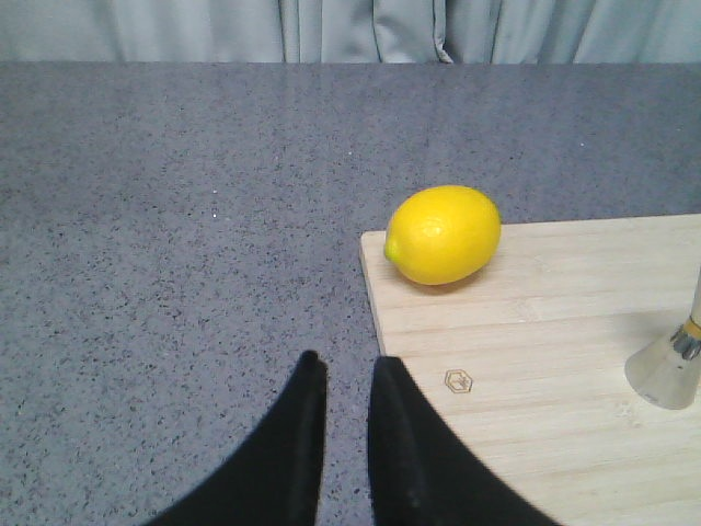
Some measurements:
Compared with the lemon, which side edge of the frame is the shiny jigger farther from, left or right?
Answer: Left
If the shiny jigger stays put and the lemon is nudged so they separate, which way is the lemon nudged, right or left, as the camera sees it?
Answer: Left
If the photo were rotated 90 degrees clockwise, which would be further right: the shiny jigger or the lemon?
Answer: The lemon
